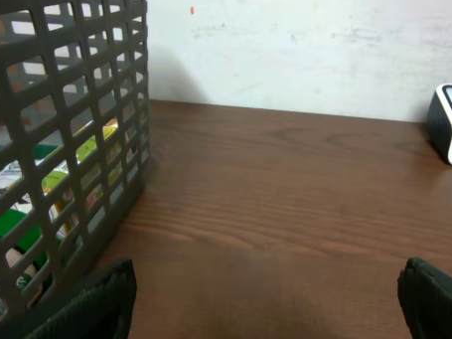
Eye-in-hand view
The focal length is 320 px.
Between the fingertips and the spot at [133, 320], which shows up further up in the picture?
In the picture, the fingertips appear further up.

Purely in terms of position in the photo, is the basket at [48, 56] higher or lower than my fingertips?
In the photo, the basket at [48, 56] appears higher than the fingertips.

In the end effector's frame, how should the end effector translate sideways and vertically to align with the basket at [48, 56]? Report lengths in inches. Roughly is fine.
Go 5 in to the left and 2 in up.

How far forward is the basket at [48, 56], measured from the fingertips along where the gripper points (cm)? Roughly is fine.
11 cm ahead.

